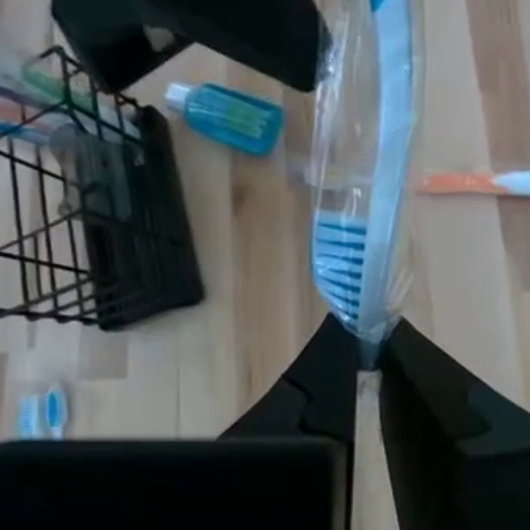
Input: gripper aperture needed for the small blue bottle? Reply in plain English.
Output: A grasp on the small blue bottle requires a jaw opening of about 0.035 meters.
